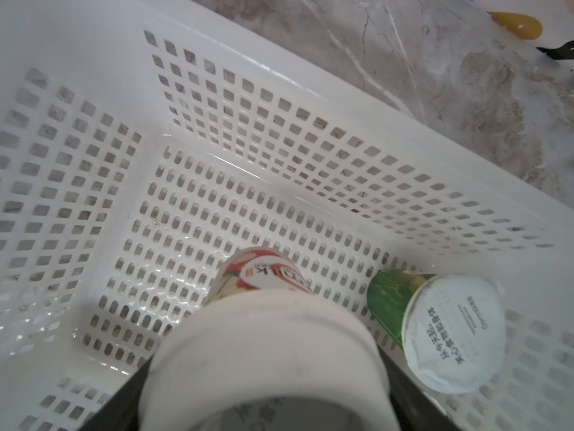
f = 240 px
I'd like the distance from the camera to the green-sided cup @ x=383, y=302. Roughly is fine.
Somewhere near 0.19 m.
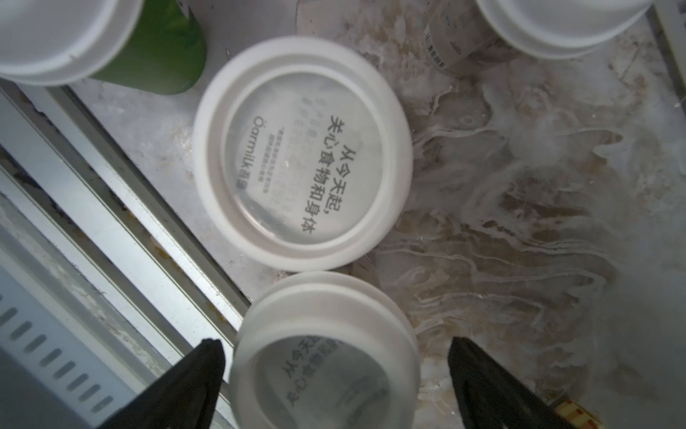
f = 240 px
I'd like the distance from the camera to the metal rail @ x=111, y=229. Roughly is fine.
Somewhere near 0.15 m.
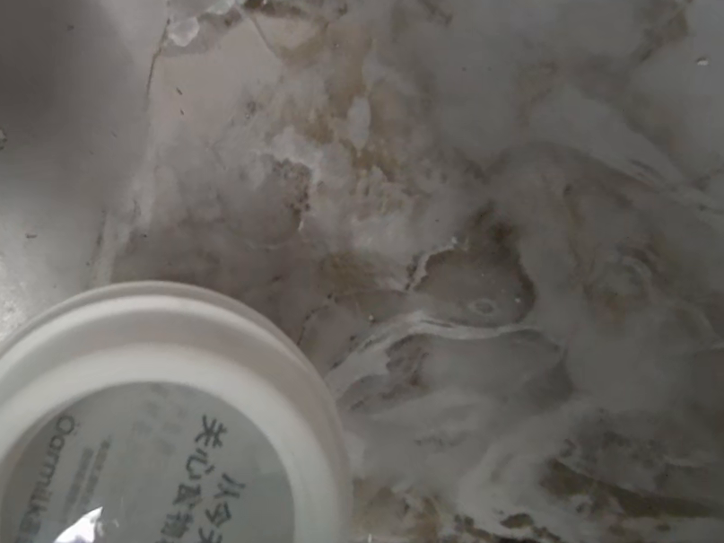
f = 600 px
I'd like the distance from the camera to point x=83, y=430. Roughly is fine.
Somewhere near 0.10 m.
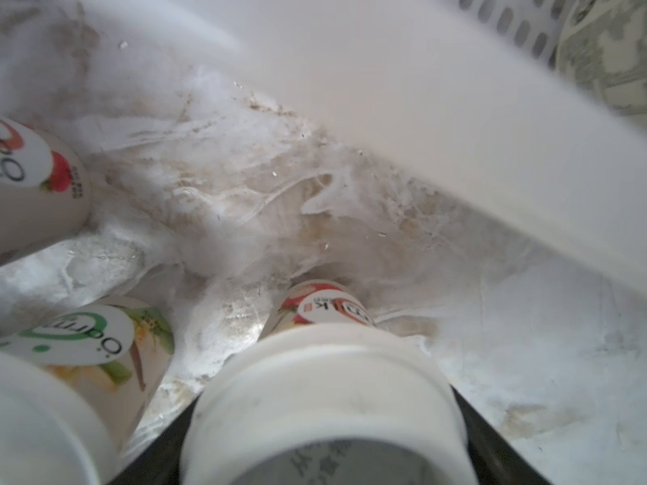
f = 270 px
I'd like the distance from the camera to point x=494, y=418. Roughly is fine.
Somewhere near 0.16 m.
